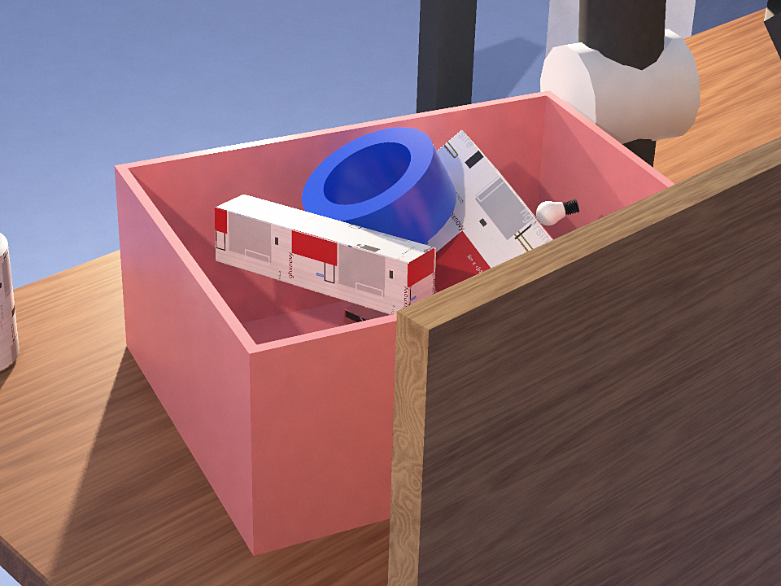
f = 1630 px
est. distance the spot at (568, 230) to the box located at (324, 254) (cm) = 31
lens-to-bulb located at (556, 211) distance (cm) = 133
depth at the box located at (324, 254) (cm) = 122
spatial distance the bulb located at (556, 211) to the spot at (727, 422) (cm) = 45
